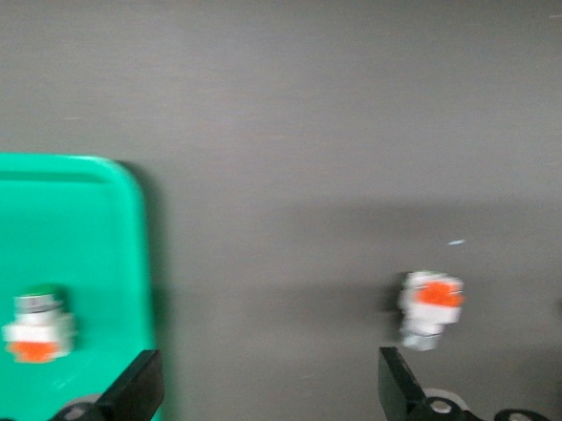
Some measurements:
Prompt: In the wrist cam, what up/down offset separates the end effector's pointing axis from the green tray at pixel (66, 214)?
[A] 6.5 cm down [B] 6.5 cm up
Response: [B] 6.5 cm up

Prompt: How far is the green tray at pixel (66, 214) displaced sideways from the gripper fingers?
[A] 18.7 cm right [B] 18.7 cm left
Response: [B] 18.7 cm left

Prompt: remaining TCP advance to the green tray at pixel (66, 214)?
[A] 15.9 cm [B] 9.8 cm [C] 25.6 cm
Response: [A] 15.9 cm

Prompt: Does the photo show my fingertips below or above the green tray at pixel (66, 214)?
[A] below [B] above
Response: [A] below

